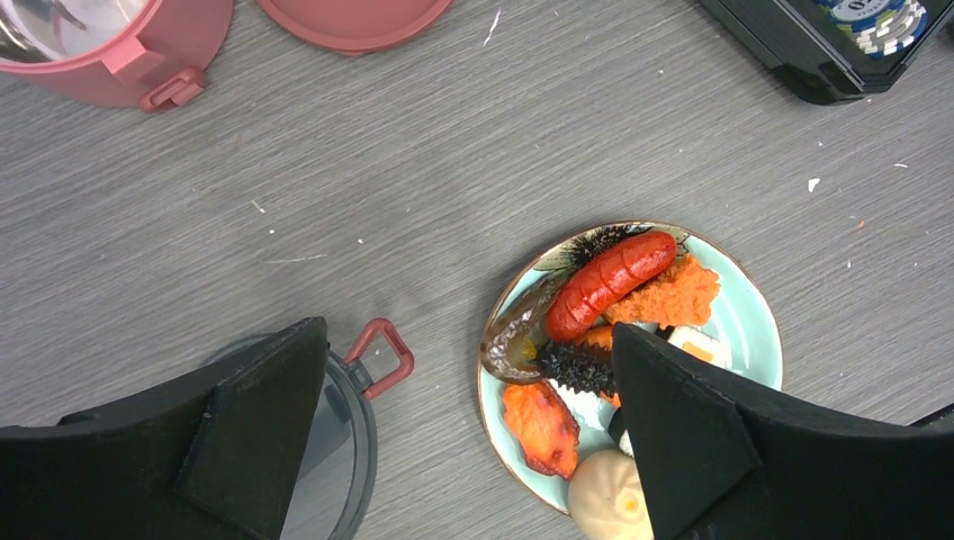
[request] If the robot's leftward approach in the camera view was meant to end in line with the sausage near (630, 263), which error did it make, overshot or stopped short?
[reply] overshot
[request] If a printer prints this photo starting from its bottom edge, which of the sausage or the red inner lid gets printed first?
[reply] the sausage
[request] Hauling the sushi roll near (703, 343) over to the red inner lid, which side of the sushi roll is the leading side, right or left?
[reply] left
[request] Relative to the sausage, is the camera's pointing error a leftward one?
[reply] yes
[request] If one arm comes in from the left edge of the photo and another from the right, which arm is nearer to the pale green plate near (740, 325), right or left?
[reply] right
